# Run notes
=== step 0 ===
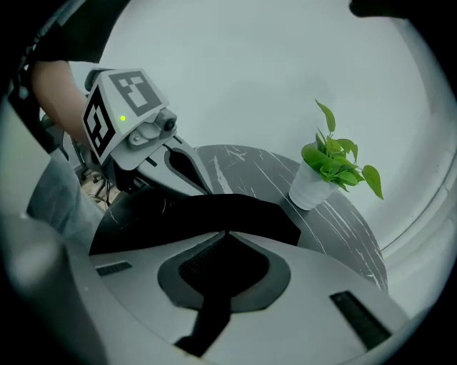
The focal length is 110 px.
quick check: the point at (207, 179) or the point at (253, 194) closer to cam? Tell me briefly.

The point at (207, 179), it seems.

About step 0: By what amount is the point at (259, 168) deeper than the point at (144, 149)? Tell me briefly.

24.4 cm, approximately.

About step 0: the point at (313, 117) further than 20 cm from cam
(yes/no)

yes

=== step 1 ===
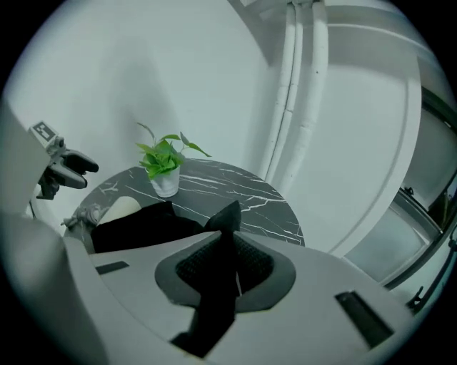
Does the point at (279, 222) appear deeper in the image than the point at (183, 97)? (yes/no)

no

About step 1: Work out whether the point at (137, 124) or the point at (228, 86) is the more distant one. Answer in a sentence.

The point at (228, 86), it's more distant.

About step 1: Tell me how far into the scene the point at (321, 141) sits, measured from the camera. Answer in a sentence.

That's 47.7 cm.

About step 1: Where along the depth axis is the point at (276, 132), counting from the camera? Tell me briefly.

About 59.3 cm.

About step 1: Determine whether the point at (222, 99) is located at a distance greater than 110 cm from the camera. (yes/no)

no

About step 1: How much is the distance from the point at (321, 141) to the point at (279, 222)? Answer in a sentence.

It's about 54.1 cm.

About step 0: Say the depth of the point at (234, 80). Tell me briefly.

Estimated at 41.6 cm.

